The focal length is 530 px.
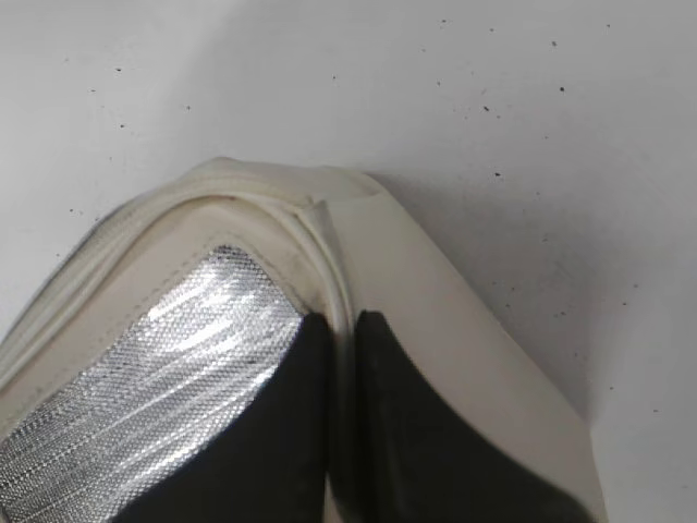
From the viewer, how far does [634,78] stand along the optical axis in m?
0.215

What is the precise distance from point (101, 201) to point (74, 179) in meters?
0.021

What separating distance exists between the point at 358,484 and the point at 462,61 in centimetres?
18.6

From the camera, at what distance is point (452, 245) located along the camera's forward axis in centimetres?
24.6

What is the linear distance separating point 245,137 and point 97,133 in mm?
86

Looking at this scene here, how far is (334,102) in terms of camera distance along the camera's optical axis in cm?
25.1

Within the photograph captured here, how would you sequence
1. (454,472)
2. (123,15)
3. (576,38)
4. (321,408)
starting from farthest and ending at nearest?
(123,15), (576,38), (321,408), (454,472)

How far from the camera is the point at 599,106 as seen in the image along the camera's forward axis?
22.0 centimetres

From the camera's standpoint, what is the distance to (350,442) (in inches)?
4.05

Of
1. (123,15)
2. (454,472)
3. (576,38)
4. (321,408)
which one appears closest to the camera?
(454,472)

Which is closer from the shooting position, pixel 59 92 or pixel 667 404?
pixel 667 404

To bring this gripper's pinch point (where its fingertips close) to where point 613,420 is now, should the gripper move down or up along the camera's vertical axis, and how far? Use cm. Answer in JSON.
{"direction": "down", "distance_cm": 5.3}

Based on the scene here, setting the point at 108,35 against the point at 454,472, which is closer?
the point at 454,472

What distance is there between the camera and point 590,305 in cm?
23.3

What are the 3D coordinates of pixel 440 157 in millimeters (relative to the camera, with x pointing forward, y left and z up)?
(241, -40, 38)

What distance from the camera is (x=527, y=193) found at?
0.766 ft

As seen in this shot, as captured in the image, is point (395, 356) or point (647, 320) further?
point (647, 320)

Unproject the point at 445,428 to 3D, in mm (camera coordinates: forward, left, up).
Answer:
(74, -13, -26)

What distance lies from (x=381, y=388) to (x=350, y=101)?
18.5cm

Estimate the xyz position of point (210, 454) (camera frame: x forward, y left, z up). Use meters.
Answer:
(0.069, 0.018, -0.027)

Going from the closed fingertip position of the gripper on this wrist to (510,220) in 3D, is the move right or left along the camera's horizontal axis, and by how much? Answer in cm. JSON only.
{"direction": "right", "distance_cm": 7.2}

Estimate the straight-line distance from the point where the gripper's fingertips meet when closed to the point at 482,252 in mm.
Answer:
137

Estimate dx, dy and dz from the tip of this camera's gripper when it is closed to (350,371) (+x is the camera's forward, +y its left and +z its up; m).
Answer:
(-0.013, -0.001, -0.001)

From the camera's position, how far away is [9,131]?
0.996ft

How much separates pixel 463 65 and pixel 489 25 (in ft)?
0.062

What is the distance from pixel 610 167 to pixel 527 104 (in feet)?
0.140

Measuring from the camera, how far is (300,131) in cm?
25.7
